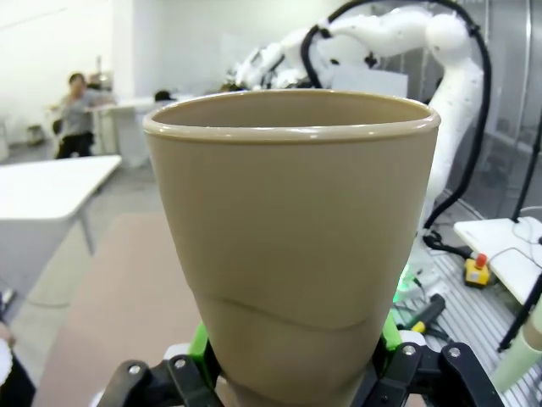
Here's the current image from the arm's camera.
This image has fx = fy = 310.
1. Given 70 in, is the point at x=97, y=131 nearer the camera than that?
No.
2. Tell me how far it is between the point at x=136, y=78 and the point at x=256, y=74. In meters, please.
1.902
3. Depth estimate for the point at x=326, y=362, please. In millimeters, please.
86
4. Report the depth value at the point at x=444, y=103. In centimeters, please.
59.9
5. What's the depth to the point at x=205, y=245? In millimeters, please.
69
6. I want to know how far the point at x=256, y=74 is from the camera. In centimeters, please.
196.6
